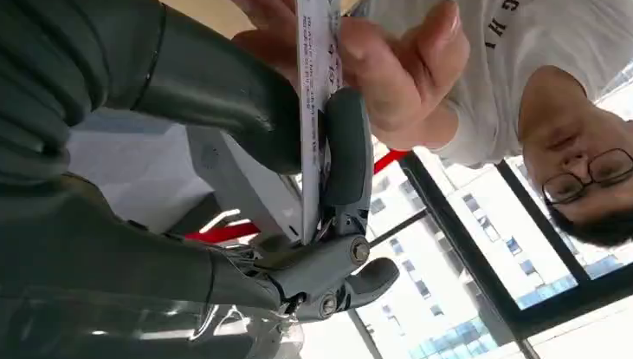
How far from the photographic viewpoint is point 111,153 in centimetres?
197.4

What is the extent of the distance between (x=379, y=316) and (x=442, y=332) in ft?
1.981

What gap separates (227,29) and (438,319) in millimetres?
3486

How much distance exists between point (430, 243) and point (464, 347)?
956 millimetres

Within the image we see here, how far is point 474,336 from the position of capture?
326.1cm

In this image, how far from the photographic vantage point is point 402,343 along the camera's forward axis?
3589mm

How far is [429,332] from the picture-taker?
3.467 metres

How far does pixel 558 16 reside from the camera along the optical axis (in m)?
0.691

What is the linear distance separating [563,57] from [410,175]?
2767mm

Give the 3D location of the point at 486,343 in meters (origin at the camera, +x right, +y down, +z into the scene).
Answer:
(1.479, 1.429, 3.210)

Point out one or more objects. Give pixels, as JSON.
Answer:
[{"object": "card", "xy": [314, 91]}]

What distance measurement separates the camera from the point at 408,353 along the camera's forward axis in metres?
3.560

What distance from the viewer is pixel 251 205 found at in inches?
52.75

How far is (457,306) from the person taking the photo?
10.932 ft

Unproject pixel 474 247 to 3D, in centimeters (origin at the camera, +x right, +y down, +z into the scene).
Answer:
(136.0, 58.6, 318.0)
